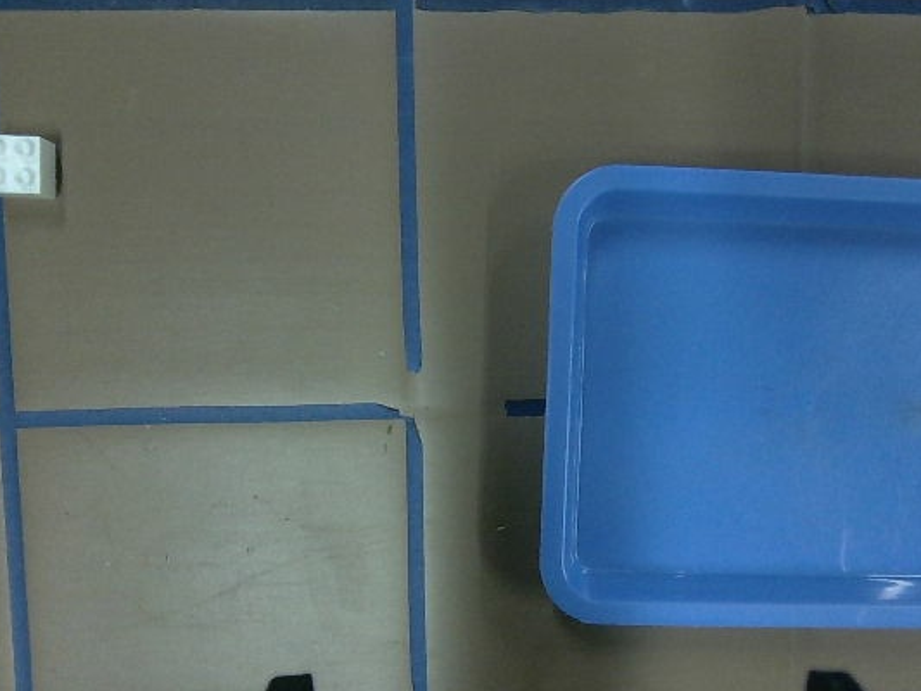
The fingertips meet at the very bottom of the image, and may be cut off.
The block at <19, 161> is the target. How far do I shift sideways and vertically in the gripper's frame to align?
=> Left by 286 millimeters; up by 154 millimeters
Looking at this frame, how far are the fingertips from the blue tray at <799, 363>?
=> Roughly 385 millimeters
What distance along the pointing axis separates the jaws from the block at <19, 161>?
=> Roughly 306 millimeters
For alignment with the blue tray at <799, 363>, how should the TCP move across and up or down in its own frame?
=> Right by 169 millimeters; up by 38 millimeters
